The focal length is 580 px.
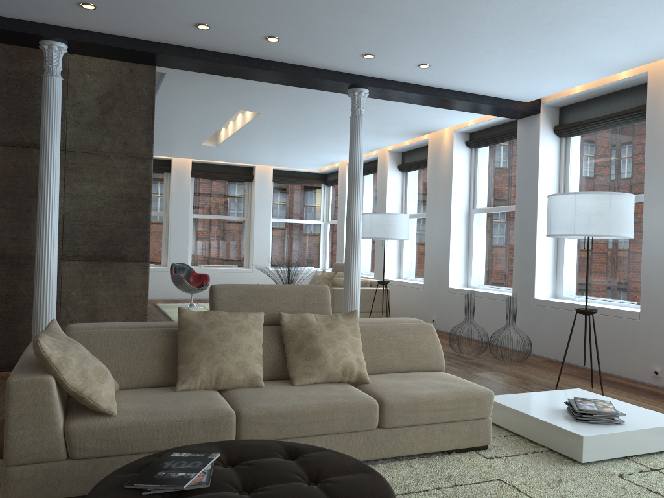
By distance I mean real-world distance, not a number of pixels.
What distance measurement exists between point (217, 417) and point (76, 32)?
12.4 feet

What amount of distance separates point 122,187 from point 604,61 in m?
4.65

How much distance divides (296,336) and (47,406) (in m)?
1.42

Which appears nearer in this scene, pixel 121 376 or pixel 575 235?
pixel 121 376

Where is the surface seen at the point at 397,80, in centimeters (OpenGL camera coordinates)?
(69, 179, -611)

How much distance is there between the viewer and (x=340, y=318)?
12.0 feet

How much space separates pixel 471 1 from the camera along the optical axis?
4136mm

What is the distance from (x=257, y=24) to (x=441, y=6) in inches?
58.6

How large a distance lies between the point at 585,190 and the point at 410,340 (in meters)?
3.93

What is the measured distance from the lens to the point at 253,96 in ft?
22.8

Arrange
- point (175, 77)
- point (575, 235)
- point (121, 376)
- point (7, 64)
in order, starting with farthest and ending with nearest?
point (175, 77)
point (7, 64)
point (575, 235)
point (121, 376)

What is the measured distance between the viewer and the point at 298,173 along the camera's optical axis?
535 inches

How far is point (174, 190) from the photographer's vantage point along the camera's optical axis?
1225cm

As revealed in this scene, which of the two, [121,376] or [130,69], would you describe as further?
[130,69]

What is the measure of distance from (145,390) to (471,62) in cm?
416

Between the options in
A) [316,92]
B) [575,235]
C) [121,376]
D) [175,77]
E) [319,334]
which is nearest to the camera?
[121,376]

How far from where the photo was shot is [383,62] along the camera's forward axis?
18.2 feet

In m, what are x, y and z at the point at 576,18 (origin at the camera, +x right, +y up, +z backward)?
(1.85, 1.75, -4.37)

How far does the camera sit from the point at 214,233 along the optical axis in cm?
1293

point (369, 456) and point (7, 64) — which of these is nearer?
point (369, 456)

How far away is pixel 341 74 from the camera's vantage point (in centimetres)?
588

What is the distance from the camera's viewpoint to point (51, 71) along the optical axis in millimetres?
4980

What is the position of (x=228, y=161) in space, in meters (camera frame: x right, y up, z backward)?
(-2.23, 1.88, -12.40)
